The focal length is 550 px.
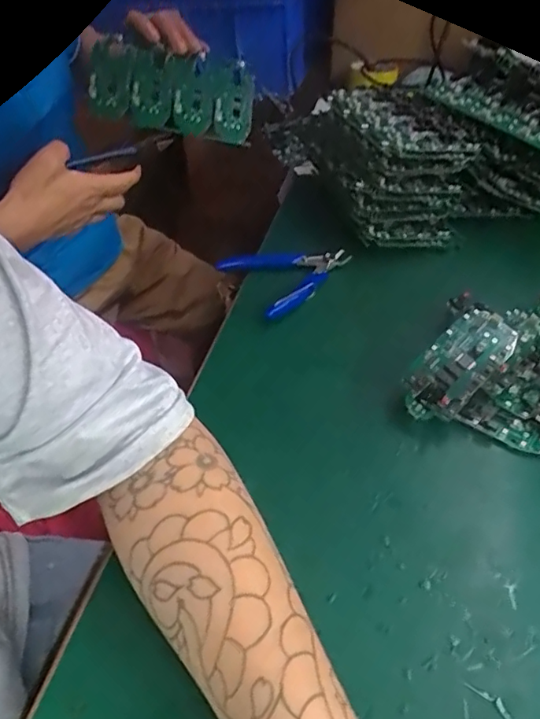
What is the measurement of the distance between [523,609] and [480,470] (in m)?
0.090

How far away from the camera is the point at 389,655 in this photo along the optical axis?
0.276m

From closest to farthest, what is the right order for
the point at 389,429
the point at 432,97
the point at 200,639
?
the point at 200,639 < the point at 389,429 < the point at 432,97

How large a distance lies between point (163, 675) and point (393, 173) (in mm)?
454

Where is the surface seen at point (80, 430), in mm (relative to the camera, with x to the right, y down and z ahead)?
(-92, 35, 267)

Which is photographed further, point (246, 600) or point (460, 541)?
point (460, 541)

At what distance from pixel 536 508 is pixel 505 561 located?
0.046 metres

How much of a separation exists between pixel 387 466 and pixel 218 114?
482 mm

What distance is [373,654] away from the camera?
0.904 ft

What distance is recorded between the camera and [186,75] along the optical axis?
25.31 inches

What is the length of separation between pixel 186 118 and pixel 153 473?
0.502 m

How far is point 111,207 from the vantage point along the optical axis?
61.6 cm

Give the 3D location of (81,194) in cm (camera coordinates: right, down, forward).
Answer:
(-19.5, -17.1, 56.9)

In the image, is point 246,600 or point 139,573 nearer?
point 246,600

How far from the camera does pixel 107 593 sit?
0.303m

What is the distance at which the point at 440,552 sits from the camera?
1.038 ft

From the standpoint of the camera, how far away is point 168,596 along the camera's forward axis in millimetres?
252

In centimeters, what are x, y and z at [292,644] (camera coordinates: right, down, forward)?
(1.0, 12.1, 23.3)

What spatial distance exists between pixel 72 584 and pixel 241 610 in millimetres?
273

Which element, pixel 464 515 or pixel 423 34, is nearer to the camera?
pixel 464 515

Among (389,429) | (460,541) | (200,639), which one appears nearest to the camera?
(200,639)

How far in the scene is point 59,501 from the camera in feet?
0.970

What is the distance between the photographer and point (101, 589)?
1.003ft
